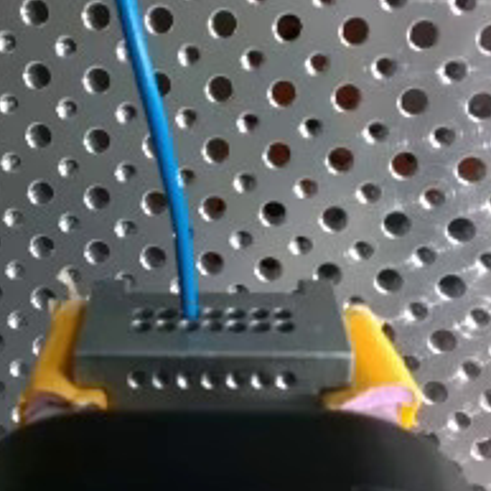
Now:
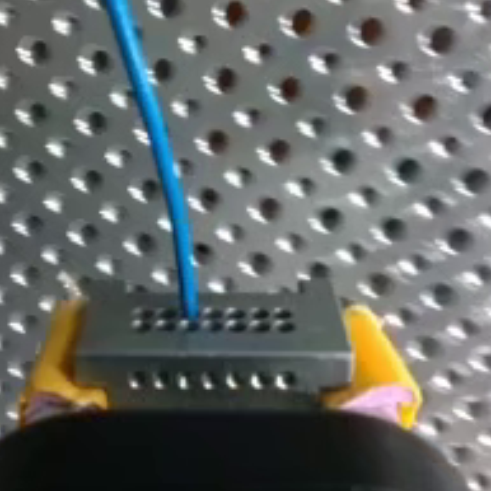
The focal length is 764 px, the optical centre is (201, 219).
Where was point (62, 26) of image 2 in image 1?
[61, 51]
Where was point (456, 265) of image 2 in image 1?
[461, 256]
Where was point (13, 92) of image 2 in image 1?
[19, 118]
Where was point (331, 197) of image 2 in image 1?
[335, 197]
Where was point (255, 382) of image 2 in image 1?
moved
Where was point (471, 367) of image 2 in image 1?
[485, 356]
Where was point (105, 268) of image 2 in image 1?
hidden
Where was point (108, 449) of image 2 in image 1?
on the gripper
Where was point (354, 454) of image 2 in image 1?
on the gripper
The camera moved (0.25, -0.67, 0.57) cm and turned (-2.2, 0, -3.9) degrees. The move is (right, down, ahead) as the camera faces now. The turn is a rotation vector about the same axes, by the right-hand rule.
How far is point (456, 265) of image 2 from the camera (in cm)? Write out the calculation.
Match in image 1: (461, 256)
Lens distortion: small
Without the rotation = (461, 256) rotated by (2.2, 0, 3.9) degrees = (458, 244)
Parallax in y = 244 - 265 = -21 px
Pixels from centre = 244 - 219 = 25 px
Depth = (focal length * move down - pixels from centre * move ahead) / parallax = (764 * (-0.67) - 25 * 0.57) / (-21) = (-511.88 - 14.25) / (-21) = -526.13 / (-21) = 25.1 cm
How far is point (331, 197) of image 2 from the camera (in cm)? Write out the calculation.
Match in image 1: (335, 197)
Lens distortion: small
Without the rotation = (335, 197) rotated by (2.2, 0, 3.9) degrees = (337, 177)
Parallax in y = 177 - 197 = -20 px
Pixels from centre = 177 - 219 = -42 px
Depth = (focal length * move down - pixels from centre * move ahead) / parallax = (764 * (-0.67) - (-42) * 0.57) / (-20) = (-511.88 - (-23.94)) / (-20) = -487.94 / (-20) = 24.4 cm
